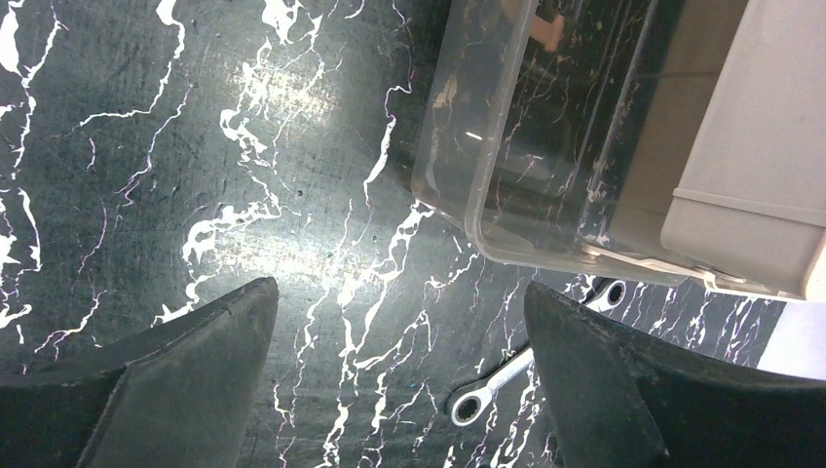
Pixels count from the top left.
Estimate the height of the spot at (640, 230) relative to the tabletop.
Its height is 0.045 meters.
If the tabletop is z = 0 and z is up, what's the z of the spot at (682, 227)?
Its height is 0.192 meters.
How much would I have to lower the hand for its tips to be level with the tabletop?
The tips are 0.149 meters up.
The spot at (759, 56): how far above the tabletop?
Its height is 0.196 meters.
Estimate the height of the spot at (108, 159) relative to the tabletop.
It's 0.000 meters up.
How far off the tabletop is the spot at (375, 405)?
Its height is 0.000 meters.
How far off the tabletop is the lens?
It's 0.273 meters up.
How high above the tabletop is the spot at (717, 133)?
Its height is 0.192 meters.
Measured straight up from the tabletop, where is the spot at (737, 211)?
It's 0.207 meters up.
